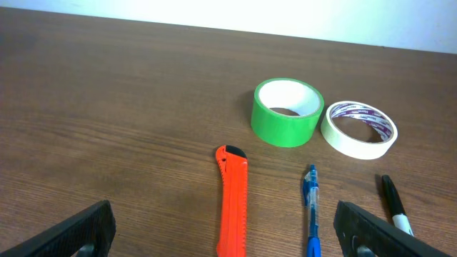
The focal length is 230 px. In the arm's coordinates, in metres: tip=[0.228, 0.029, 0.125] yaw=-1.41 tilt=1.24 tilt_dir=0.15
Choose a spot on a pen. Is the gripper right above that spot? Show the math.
Pen: pixel (394, 202)
Where the gripper would land: below the picture
Error right in the picture ~ 0.181 m
Error up in the picture ~ 0.078 m
Picture right, in the arm's axes = (cos(yaw), sin(yaw)) = (cos(-1.41), sin(-1.41)) = (0.160, -0.987)
Picture up, in the arm's axes = (-sin(yaw), cos(yaw)) = (0.987, 0.160)
Move = error right * picture right + error up * picture up = 0.181 * (0.160, -0.987) + 0.078 * (0.987, 0.160) = (0.106, -0.166) m
Goal = tip + move = (0.228, 0.029) + (0.106, -0.166) = (0.334, -0.137) m
Length of the move = sqrt(0.106**2 + (-0.166)**2) = 0.197 m
Lined up (within 0.02 m)? 0.197 >= 0.02, so no
